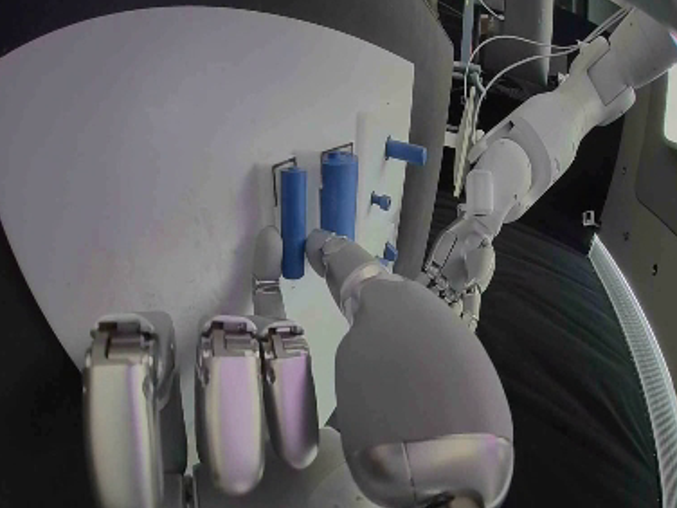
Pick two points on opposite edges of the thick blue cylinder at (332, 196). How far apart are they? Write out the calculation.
Physical size ≈ 2.2 cm
Opposite edges: (321, 196), (355, 196)
Size in pixels = 355 − 321 = 34 px
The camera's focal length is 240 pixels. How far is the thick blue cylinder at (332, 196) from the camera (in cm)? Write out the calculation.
Depth = focal length × physical size ÷ size in pixels = 240 × 2.2 ÷ 34 = 15.5 cm
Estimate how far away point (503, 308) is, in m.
1.180
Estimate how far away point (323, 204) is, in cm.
15.3
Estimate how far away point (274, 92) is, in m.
0.116
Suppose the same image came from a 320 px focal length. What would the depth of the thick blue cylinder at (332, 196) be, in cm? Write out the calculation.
Depth = focal length × physical size ÷ size in pixels = 320 × 2.2 ÷ 34 = 20.7 cm
